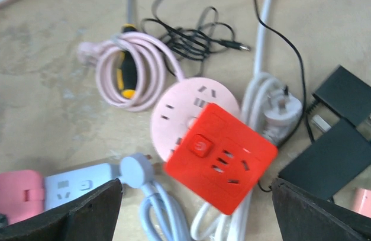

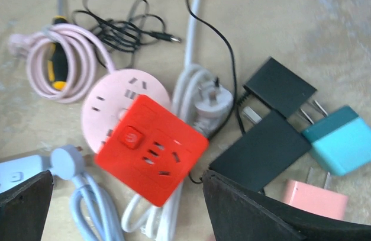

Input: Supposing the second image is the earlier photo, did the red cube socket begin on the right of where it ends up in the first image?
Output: No
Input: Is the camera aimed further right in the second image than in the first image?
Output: Yes
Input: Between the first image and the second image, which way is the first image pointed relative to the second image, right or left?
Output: Left
